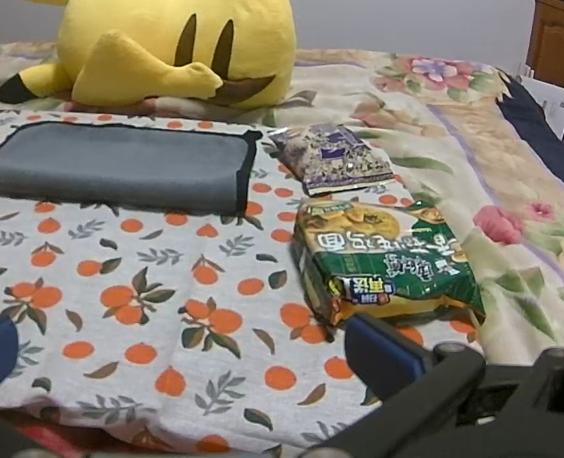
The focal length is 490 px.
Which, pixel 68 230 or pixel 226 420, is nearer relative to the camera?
pixel 226 420

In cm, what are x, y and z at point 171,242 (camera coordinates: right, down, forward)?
(-9.7, 1.2, 42.9)

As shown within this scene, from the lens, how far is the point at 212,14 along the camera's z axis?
0.69 meters

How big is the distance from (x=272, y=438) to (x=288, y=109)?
61.2 centimetres

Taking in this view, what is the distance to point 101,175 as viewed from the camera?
46.3 centimetres

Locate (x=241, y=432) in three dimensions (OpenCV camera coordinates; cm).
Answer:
(-2.0, 12.1, 27.8)

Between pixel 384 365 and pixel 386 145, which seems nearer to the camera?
pixel 384 365

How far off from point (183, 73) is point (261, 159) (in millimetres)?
194

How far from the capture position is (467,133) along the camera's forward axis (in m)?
0.81

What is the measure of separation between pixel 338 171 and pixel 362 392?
0.961 feet

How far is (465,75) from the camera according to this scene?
102.6cm

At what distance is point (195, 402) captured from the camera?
290 mm

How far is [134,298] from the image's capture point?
1.186 ft

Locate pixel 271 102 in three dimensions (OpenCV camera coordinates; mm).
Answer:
(-13, -202, 780)

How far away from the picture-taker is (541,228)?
0.58m

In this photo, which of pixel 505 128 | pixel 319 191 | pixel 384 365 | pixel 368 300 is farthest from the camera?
pixel 505 128

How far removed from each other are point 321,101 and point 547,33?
1342 millimetres

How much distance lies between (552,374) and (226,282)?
32.6cm

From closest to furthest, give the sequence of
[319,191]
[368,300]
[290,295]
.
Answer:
1. [368,300]
2. [290,295]
3. [319,191]

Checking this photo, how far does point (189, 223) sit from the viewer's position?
1.499ft

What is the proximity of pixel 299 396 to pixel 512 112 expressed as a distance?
2.790ft

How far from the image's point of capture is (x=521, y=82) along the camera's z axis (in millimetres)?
1629
